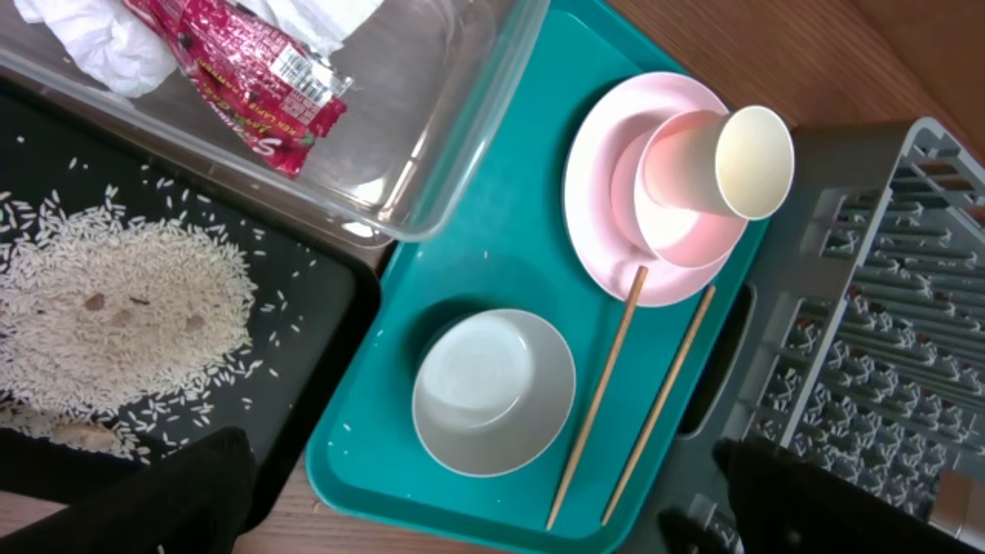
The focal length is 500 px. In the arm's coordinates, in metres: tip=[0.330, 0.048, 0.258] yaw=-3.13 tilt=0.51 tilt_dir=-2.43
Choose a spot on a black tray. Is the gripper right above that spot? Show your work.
Black tray: at (50, 471)
Where the gripper would land: (338, 278)
Error right in the picture ≈ -0.165 m
Error up in the picture ≈ -0.105 m
Picture right, in the arm's axes = (cos(yaw), sin(yaw)) = (cos(-3.13), sin(-3.13)) = (-1.000, -0.012)
Picture up, in the arm's axes = (-sin(yaw), cos(yaw)) = (0.012, -1.000)
Move = error right × picture right + error up × picture up = -0.165 × (-1.000, -0.012) + (-0.105) × (0.012, -1.000) = (0.164, 0.107) m
New position = tip + move = (0.330, 0.048) + (0.164, 0.107) = (0.494, 0.155) m
Distance to move = √(0.164² + 0.107²) = 0.196 m
Lined up (within 0.02 m)? 0.196 ≥ 0.02, so no
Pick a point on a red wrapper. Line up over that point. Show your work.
Red wrapper: at (271, 91)
Where the gripper would land: (338, 278)
Error right in the picture ≈ -0.036 m
Error up in the picture ≈ 0.107 m
Picture right, in the arm's axes = (cos(yaw), sin(yaw)) = (cos(-3.13), sin(-3.13)) = (-1.000, -0.012)
Picture up, in the arm's axes = (-sin(yaw), cos(yaw)) = (0.012, -1.000)
Move = error right × picture right + error up × picture up = -0.036 × (-1.000, -0.012) + 0.107 × (0.012, -1.000) = (0.037, -0.107) m
New position = tip + move = (0.330, 0.048) + (0.037, -0.107) = (0.367, -0.059) m
Distance to move = √(0.037² + (-0.107)²) = 0.113 m
Lined up before the move (within 0.02 m)? 0.113 ≥ 0.02, so no
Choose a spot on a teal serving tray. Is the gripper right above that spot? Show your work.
Teal serving tray: at (500, 262)
Where the gripper would land: (338, 278)
Error right in the picture ≈ 0.118 m
Error up in the picture ≈ 0.008 m
Picture right, in the arm's axes = (cos(yaw), sin(yaw)) = (cos(-3.13), sin(-3.13)) = (-1.000, -0.012)
Picture up, in the arm's axes = (-sin(yaw), cos(yaw)) = (0.012, -1.000)
Move = error right × picture right + error up × picture up = 0.118 × (-1.000, -0.012) + 0.008 × (0.012, -1.000) = (-0.118, -0.009) m
New position = tip + move = (0.330, 0.048) + (-0.118, -0.009) = (0.212, 0.039) m
Distance to move = √((-0.118)² + (-0.009)²) = 0.118 m
Lined up (within 0.02 m)? 0.118 ≥ 0.02, so no
